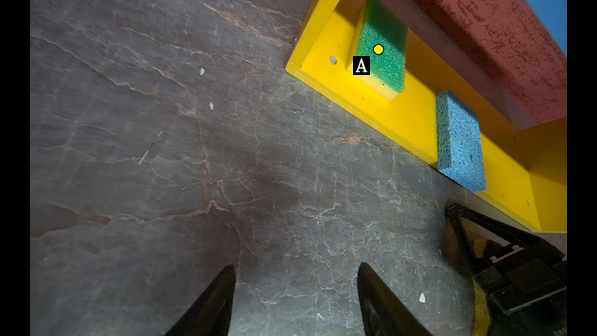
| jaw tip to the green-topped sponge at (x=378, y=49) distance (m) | 0.23 |
